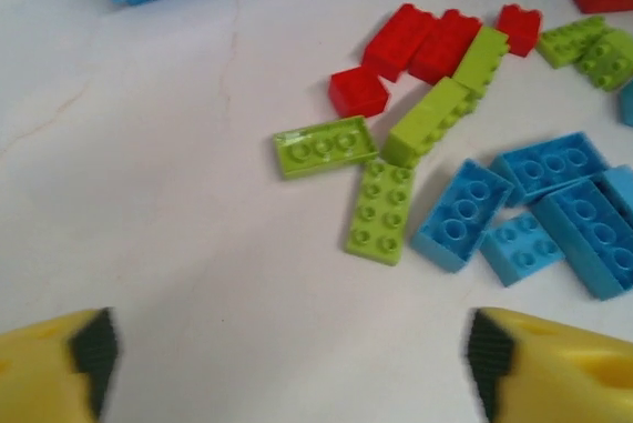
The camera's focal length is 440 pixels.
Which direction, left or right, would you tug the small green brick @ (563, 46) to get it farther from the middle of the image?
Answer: Right.
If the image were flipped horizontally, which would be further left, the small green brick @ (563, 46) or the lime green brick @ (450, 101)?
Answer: The small green brick.
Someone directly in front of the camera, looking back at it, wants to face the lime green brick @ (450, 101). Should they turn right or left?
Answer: Left.
